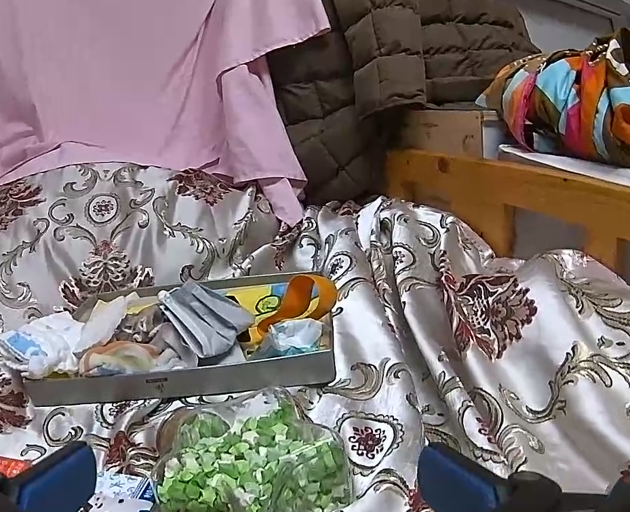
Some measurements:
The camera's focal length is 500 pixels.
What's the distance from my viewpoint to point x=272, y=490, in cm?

~30.4 centimetres

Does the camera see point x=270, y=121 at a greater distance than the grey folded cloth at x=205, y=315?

yes

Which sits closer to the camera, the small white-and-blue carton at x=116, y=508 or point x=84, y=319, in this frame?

the small white-and-blue carton at x=116, y=508

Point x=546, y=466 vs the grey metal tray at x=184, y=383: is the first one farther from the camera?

no

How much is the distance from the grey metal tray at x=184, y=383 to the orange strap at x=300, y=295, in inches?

~6.5 inches

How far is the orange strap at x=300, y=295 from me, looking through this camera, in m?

~0.574 metres

